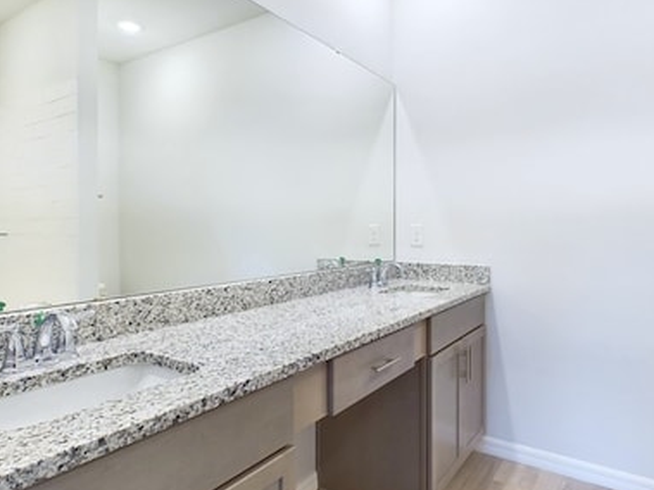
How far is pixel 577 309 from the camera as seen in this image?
7.10 ft

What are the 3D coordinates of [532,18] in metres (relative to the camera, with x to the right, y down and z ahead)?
(1.00, -1.11, 2.18)

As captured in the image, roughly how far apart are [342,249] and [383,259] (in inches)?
12.0

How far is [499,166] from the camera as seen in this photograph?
2.30m

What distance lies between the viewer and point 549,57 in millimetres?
2151

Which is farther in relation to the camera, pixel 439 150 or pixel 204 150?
pixel 439 150

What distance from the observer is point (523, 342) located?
231 centimetres

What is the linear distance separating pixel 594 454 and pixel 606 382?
34cm

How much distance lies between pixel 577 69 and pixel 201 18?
168cm

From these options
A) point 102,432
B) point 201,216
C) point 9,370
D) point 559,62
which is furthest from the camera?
point 559,62

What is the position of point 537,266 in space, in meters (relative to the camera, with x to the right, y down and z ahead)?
(1.02, 0.09, 2.25)

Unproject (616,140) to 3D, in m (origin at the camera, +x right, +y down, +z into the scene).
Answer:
(1.28, -0.47, 2.02)

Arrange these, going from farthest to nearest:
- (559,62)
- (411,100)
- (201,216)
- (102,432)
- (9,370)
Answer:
(411,100), (559,62), (201,216), (9,370), (102,432)

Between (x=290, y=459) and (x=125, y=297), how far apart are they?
2.14ft

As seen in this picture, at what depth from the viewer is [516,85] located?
224 centimetres

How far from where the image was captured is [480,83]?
92.0 inches

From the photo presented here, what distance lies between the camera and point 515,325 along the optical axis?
233 cm

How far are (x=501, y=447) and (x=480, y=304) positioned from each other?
28.6 inches

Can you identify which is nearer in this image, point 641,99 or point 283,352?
point 283,352

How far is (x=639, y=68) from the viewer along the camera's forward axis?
1952 millimetres

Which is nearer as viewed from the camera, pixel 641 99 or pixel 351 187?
pixel 641 99

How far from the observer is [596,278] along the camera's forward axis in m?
2.11

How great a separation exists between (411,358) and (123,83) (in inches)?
51.9
